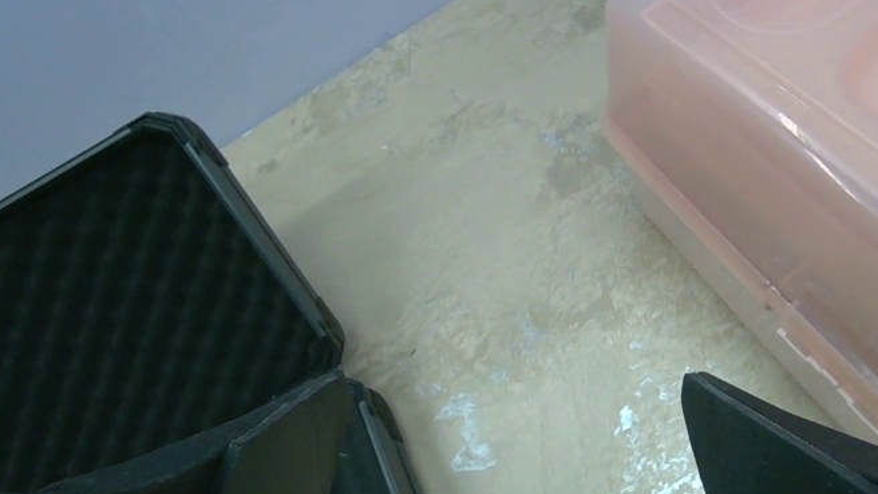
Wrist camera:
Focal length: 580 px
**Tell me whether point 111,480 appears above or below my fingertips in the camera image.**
Point 111,480 appears below the fingertips in the camera image.

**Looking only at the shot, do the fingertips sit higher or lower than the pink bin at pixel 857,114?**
The fingertips are lower in the shot.

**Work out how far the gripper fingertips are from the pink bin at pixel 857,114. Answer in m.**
About 0.179 metres from the pink bin at pixel 857,114.

